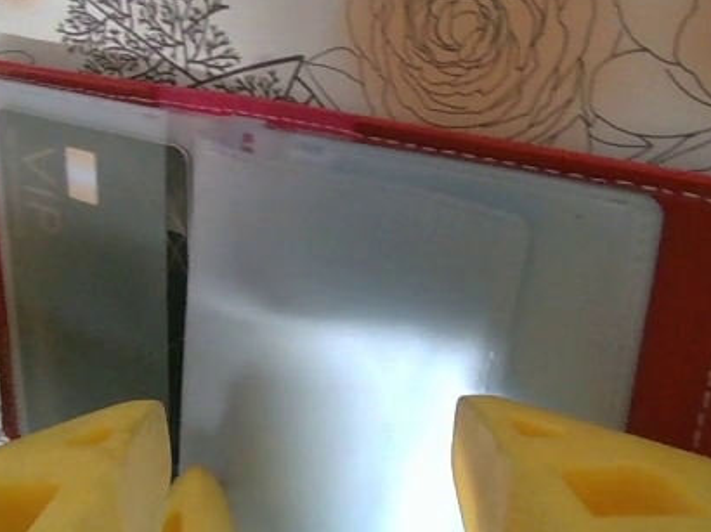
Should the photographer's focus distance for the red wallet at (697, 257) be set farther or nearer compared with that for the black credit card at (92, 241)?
Nearer.
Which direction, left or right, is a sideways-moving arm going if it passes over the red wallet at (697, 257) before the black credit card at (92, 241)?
Left.
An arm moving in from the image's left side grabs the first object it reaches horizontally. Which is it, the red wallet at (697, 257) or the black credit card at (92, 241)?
The black credit card.
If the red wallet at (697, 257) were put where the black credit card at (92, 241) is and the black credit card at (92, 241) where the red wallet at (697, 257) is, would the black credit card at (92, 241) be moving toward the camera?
Yes.
